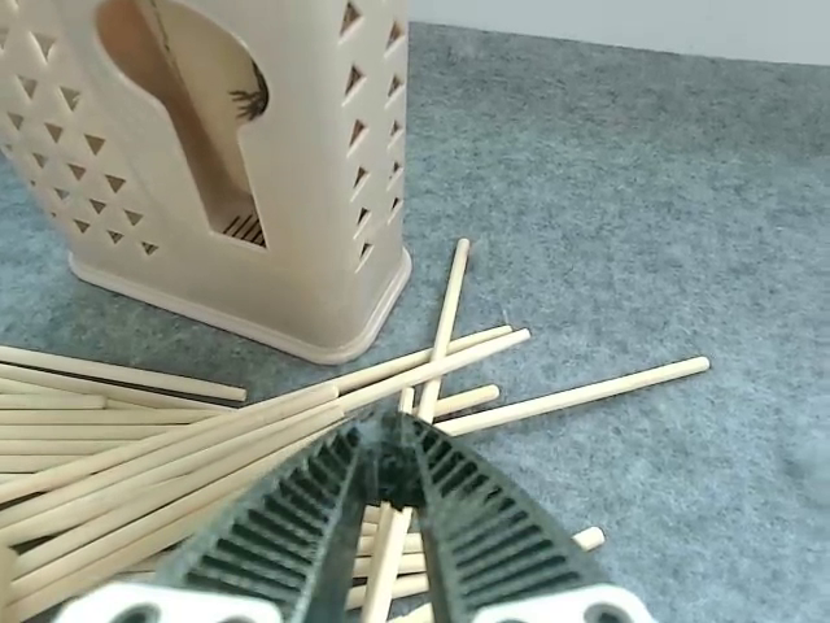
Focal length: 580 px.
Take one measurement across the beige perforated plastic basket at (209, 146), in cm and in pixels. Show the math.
Real size ≈ 13.7 cm
Edges: (27, 181), (402, 181)
Size in the image = 402 − 27 = 375 px
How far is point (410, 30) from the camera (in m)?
0.40
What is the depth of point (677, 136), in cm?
33.4
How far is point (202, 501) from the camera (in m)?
0.18
